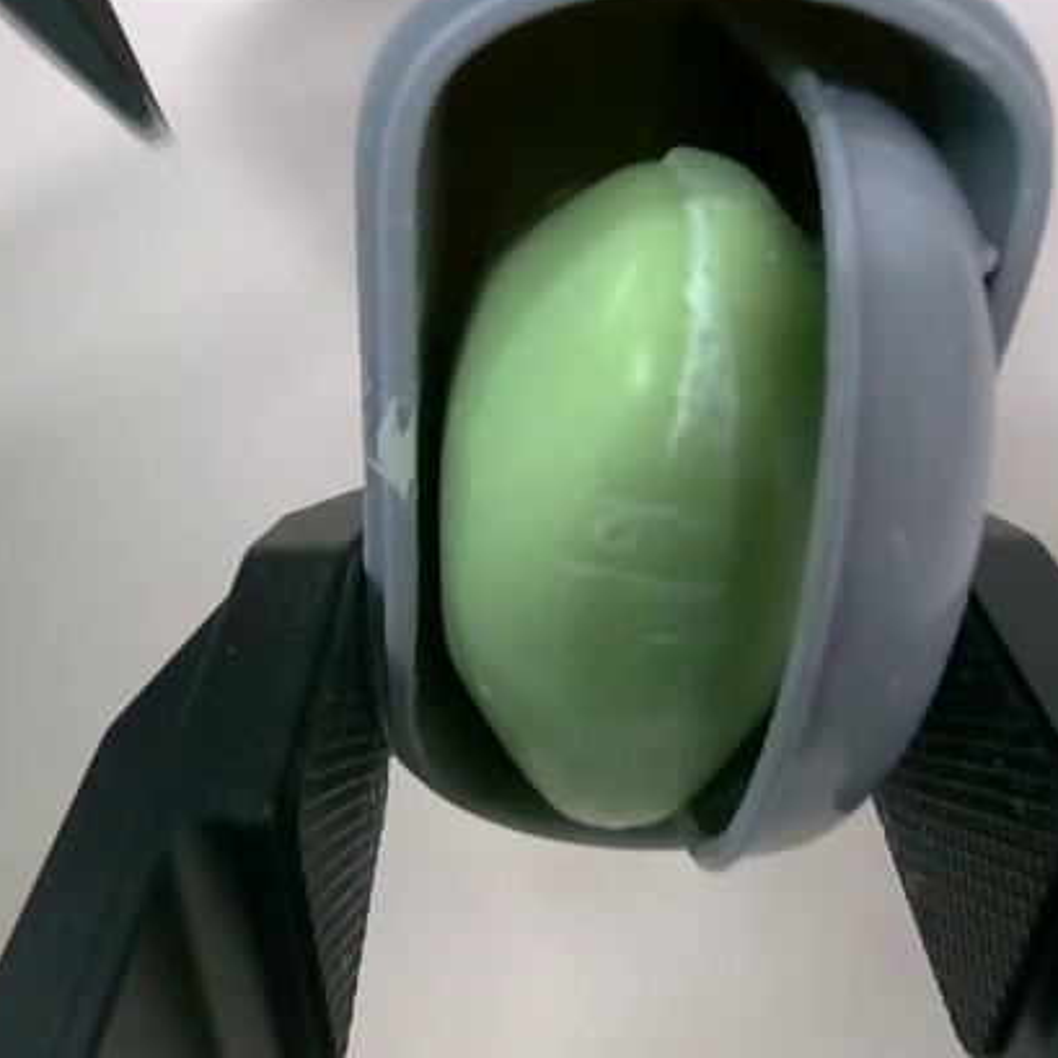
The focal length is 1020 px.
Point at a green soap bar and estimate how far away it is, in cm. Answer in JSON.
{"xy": [629, 518], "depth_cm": 5.6}
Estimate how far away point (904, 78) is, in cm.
6.1
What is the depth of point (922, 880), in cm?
7.2
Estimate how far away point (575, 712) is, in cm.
6.3
